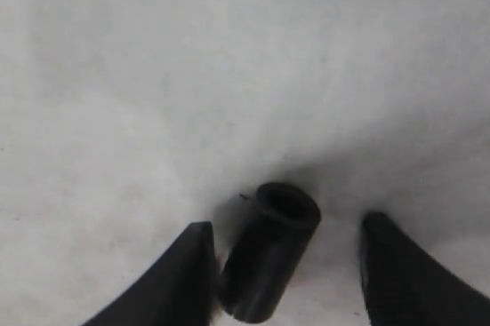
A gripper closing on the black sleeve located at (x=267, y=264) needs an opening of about 2 cm.
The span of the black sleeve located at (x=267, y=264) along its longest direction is 4 cm.
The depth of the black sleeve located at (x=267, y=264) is 11 cm.
